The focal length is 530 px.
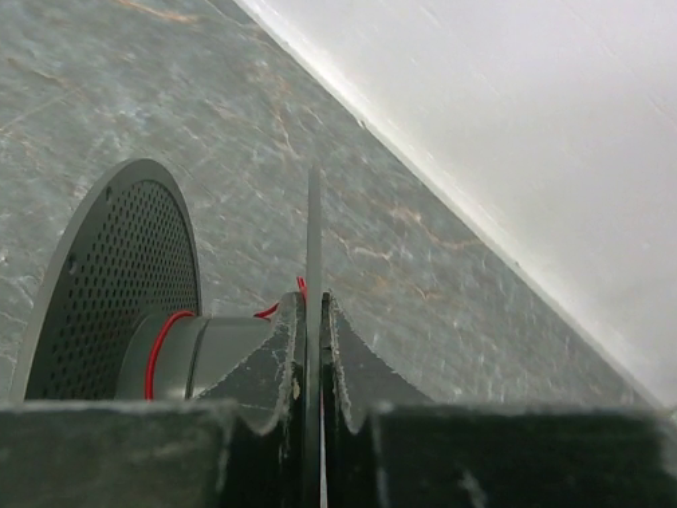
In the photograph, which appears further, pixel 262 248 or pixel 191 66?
pixel 191 66

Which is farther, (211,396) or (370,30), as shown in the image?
(370,30)

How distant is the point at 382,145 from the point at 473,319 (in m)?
0.189

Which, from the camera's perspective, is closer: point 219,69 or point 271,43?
point 219,69

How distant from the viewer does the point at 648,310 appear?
0.517 meters

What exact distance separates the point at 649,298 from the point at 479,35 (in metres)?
0.297

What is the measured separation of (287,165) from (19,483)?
423mm

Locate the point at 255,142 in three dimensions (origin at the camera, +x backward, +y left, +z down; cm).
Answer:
(-43.8, 7.0, -9.4)

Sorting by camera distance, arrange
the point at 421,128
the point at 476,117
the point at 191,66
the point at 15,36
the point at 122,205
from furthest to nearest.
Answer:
1. the point at 421,128
2. the point at 476,117
3. the point at 191,66
4. the point at 15,36
5. the point at 122,205

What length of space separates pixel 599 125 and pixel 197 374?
41.1 cm

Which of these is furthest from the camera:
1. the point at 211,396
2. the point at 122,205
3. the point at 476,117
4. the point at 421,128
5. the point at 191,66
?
the point at 421,128

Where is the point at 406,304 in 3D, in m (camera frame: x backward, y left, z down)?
(-0.435, -0.056, 0.042)

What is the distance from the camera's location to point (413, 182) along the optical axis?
1.687ft

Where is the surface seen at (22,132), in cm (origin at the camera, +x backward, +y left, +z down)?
(-34.0, 21.2, -8.2)

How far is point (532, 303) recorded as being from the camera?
51.7 cm

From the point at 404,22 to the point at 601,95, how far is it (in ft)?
0.597

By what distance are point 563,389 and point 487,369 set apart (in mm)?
90

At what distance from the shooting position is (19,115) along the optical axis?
344 millimetres

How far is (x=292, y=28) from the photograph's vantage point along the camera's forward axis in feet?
1.752

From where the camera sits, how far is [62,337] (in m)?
0.127

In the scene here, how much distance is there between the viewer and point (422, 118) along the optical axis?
1.715ft

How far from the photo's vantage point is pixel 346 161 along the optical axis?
1.581 ft

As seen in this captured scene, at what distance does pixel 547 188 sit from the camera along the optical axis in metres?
0.499
